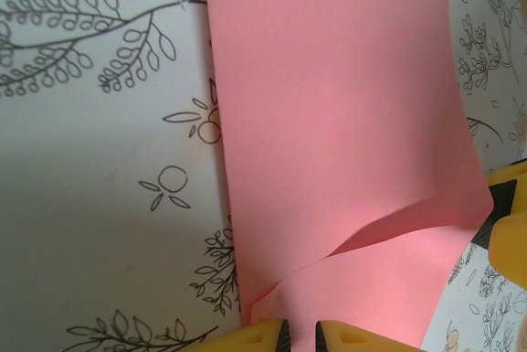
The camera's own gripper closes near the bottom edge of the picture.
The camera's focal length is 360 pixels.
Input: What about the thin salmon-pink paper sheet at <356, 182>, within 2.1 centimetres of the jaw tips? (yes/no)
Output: No
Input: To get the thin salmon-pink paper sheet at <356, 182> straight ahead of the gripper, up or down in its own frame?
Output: Up
